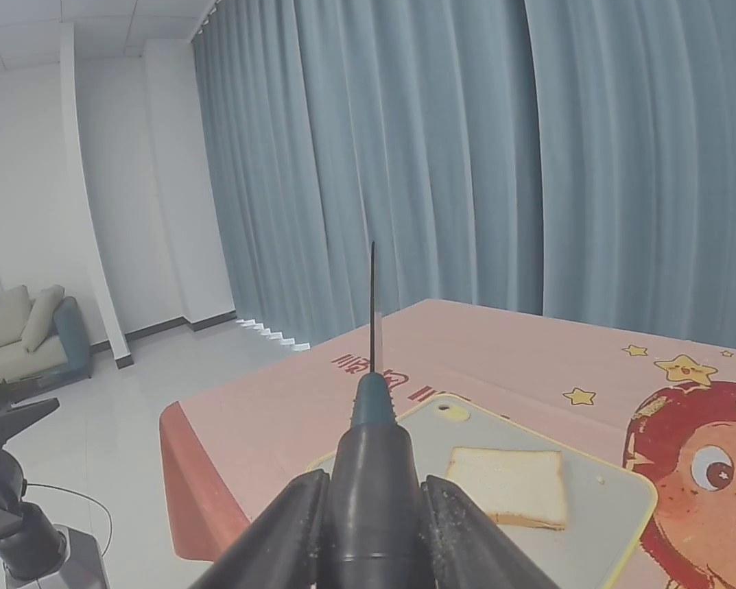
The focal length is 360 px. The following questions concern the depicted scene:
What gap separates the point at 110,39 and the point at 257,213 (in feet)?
7.420

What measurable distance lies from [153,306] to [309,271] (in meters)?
2.098

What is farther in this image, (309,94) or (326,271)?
(326,271)

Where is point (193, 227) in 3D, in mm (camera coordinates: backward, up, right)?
(-3187, 634, -1669)

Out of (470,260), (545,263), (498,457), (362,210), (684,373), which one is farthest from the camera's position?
(362,210)

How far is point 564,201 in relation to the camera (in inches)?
37.18

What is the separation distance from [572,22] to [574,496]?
1.174m

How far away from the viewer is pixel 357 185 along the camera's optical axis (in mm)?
1676

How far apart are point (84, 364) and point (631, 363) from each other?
3.365 metres

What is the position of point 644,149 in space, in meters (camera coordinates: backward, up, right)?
(-0.773, 0.398, 0.749)

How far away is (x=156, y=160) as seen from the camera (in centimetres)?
292.0

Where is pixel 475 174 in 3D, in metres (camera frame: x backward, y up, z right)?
(-1.152, 0.410, 0.363)

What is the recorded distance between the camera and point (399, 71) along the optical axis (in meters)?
1.310

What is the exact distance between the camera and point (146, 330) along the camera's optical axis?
10.705 ft

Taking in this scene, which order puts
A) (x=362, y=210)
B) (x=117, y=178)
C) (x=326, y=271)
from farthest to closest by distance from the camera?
(x=117, y=178), (x=326, y=271), (x=362, y=210)

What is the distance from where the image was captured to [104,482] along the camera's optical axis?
1.317m

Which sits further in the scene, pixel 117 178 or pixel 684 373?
pixel 117 178

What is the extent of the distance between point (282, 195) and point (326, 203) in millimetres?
477

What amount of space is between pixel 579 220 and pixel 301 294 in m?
1.801

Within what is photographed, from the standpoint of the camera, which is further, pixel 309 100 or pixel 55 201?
pixel 55 201

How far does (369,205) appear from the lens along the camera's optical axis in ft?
5.405

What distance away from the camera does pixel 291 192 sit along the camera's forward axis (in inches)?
83.48

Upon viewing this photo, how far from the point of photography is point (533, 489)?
0.785 ft
